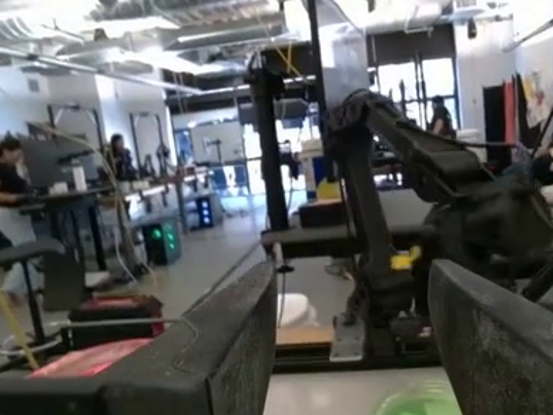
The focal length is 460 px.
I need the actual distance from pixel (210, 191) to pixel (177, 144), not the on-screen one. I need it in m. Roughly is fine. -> approximately 0.6 meters
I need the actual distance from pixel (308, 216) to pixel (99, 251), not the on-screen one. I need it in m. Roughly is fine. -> approximately 3.1 meters
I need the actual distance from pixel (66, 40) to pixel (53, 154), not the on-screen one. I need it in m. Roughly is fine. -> approximately 1.6 meters
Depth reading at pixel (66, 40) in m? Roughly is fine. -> approximately 4.8 meters
